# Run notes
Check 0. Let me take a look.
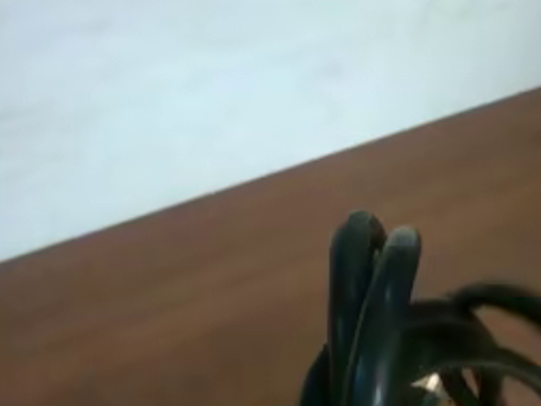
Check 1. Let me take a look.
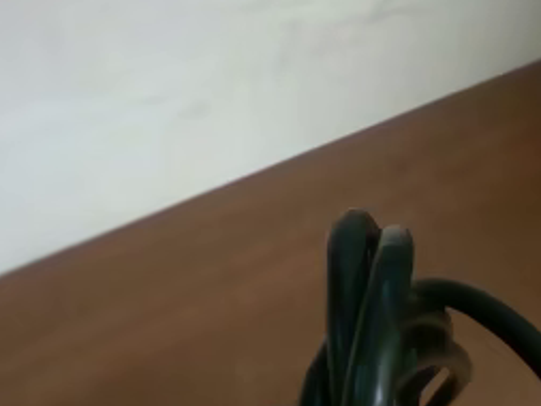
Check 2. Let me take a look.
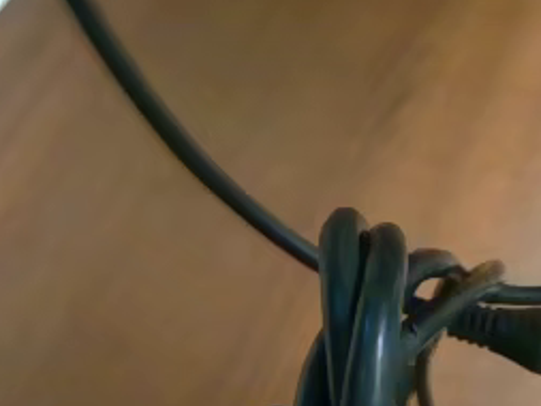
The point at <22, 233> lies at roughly 0.561 m from the camera.
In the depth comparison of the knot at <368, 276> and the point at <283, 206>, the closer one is the knot at <368, 276>.
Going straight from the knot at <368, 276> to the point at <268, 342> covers 0.381 m.
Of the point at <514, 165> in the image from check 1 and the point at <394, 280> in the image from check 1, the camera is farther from the point at <514, 165> in the image from check 1.
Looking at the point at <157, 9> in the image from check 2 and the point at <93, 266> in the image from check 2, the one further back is the point at <157, 9> in the image from check 2.
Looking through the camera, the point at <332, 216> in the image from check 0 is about 0.627 m away.
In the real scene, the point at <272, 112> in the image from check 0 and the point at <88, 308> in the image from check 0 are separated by 0.230 m, point to point.
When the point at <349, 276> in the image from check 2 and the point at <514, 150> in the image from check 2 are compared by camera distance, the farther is the point at <514, 150> in the image from check 2.
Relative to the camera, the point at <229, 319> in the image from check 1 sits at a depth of 0.585 m.
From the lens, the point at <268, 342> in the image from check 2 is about 0.468 m away.
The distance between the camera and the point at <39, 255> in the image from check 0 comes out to 0.648 m.
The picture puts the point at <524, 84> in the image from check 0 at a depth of 0.699 m.
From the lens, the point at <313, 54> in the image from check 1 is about 0.649 m away.
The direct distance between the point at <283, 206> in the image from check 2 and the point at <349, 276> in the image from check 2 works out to 0.425 m.
